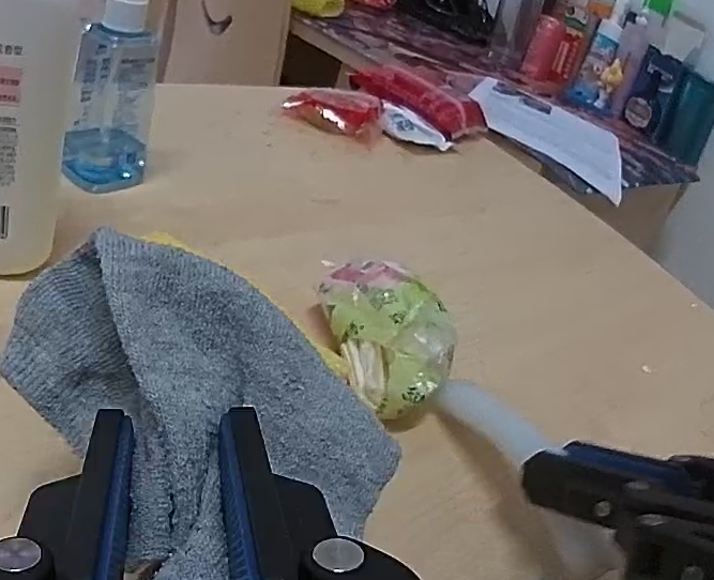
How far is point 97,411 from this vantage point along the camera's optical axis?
4.32 inches

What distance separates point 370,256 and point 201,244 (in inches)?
3.83

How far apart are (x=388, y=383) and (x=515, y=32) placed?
0.99 m

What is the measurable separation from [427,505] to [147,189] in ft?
0.74

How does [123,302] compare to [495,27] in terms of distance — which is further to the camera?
[495,27]

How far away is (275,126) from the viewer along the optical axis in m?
0.48

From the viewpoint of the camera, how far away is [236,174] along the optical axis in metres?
0.40

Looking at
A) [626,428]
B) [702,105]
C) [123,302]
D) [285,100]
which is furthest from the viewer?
[702,105]

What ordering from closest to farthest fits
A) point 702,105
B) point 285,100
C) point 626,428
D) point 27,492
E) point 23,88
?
point 27,492 → point 23,88 → point 626,428 → point 285,100 → point 702,105

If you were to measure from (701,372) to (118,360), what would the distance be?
0.40 meters

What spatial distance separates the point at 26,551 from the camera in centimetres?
7.2

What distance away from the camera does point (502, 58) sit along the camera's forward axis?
3.563ft

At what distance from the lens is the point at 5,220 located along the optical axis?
0.23m

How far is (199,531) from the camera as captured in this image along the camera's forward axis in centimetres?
10.6

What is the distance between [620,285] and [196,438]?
0.42m

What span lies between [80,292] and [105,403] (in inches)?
0.89

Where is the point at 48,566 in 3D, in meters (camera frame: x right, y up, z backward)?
(-0.036, -0.036, -0.071)

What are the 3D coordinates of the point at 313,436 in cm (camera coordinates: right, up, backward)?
(-0.8, -2.9, -13.1)

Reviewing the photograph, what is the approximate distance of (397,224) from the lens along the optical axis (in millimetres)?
413

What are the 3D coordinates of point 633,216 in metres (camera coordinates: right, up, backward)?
(0.415, 0.099, -0.913)

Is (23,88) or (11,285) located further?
(11,285)

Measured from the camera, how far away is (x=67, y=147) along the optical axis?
12.43 inches

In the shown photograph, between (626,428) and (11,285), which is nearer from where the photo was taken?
(11,285)
